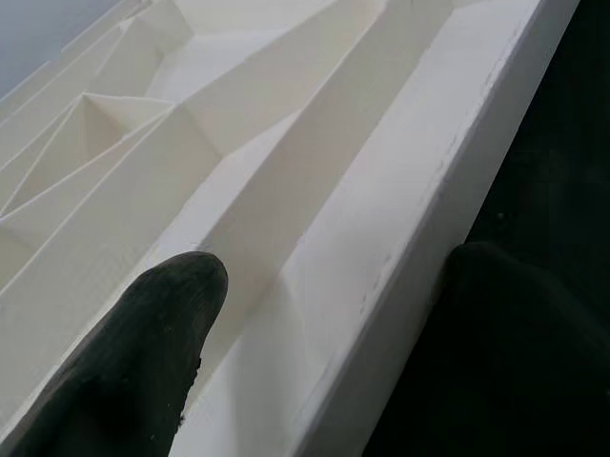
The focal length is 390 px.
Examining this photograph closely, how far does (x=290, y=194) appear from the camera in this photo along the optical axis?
0.123m

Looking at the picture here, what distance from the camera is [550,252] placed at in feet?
0.330

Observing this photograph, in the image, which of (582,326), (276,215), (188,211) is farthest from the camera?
(188,211)

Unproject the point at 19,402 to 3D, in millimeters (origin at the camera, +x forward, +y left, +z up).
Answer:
(129, 95, -60)

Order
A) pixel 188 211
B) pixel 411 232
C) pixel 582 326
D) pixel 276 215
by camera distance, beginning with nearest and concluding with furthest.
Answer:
pixel 582 326 < pixel 411 232 < pixel 276 215 < pixel 188 211

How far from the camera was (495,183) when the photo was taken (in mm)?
116

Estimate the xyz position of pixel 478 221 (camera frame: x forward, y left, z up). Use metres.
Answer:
(0.108, -0.049, 0.000)

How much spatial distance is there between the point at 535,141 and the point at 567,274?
0.047m

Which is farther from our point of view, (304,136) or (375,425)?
(304,136)

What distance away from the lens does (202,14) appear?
26.7 centimetres

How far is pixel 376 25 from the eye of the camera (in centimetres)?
13.8

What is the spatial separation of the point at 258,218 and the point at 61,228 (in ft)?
0.245

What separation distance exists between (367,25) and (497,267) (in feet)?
0.383

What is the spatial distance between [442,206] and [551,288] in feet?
0.100

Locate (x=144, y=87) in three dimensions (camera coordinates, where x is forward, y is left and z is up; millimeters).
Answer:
(268, 111, 94)

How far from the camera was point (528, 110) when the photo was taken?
128mm

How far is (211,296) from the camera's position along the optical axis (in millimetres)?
86

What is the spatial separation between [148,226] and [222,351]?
0.070 m

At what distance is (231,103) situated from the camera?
168mm

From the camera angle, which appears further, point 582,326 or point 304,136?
point 304,136

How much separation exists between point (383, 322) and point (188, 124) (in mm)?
125

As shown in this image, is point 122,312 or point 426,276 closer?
point 122,312

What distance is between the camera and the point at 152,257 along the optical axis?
0.155 m
